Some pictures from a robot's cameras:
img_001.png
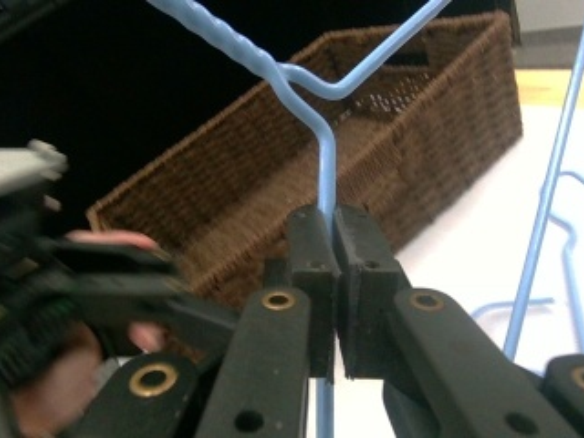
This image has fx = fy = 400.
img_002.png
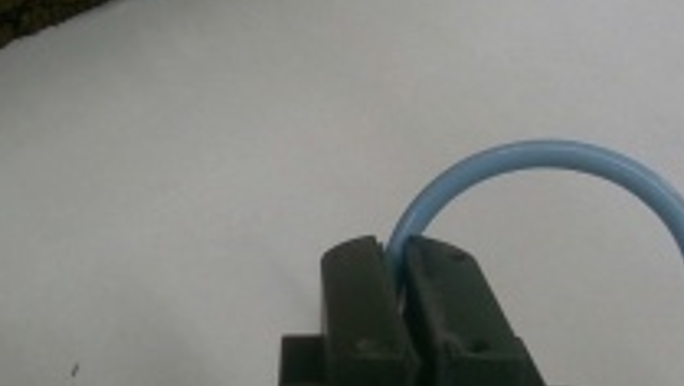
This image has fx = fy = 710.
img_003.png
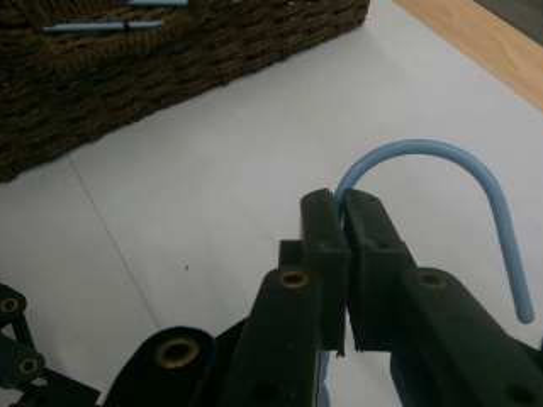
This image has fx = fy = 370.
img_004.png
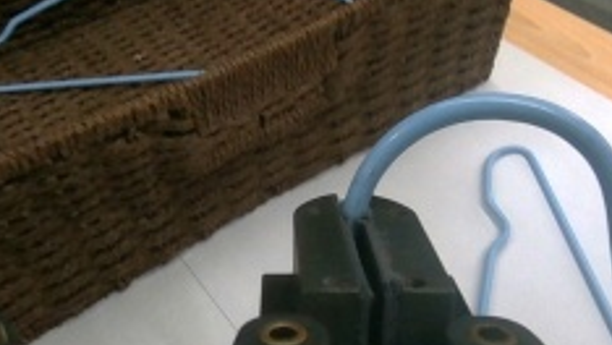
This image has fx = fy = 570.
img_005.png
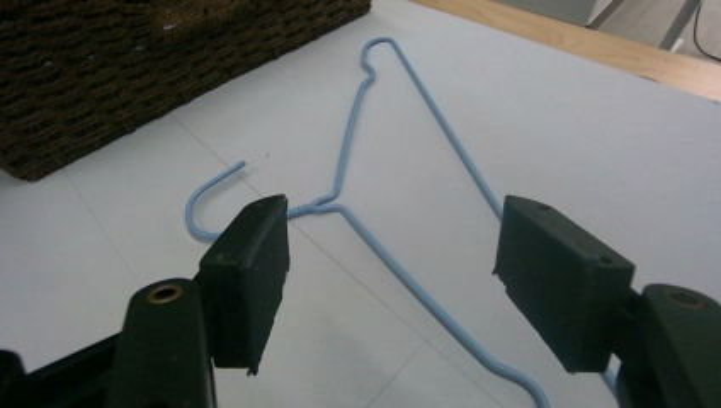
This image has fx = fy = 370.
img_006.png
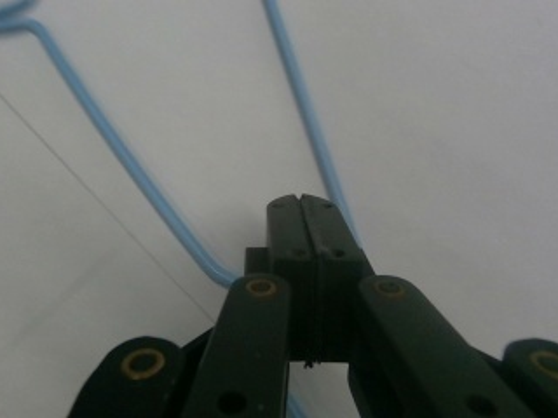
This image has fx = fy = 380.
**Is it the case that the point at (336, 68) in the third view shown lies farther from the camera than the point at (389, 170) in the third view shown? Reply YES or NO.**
YES

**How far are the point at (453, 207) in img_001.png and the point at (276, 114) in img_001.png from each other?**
Looks like 26.6 cm.

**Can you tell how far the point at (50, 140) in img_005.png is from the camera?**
Approximately 27.4 cm.

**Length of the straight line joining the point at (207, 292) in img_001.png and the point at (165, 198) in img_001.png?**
I'd say 25.7 cm.

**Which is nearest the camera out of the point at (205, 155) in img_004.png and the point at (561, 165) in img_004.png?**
That's the point at (205, 155) in img_004.png.

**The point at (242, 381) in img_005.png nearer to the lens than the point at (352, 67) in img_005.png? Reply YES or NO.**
YES

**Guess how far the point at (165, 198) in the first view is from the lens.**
48.8 cm from the camera.

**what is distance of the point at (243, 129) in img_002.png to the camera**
Estimated at 22.9 cm.

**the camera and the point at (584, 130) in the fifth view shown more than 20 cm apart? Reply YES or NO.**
YES

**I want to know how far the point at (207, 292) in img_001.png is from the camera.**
The camera is 26.4 cm from the point at (207, 292) in img_001.png.

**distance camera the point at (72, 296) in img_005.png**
The camera is 21.8 cm from the point at (72, 296) in img_005.png.

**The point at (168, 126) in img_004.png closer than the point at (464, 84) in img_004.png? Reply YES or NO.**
YES

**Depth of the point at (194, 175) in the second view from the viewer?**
About 21.9 cm.

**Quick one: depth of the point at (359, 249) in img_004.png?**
About 9.7 cm from the camera.

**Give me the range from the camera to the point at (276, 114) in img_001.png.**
I'd say 52.6 cm.

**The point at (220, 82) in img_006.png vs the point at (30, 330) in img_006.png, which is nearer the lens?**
the point at (30, 330) in img_006.png

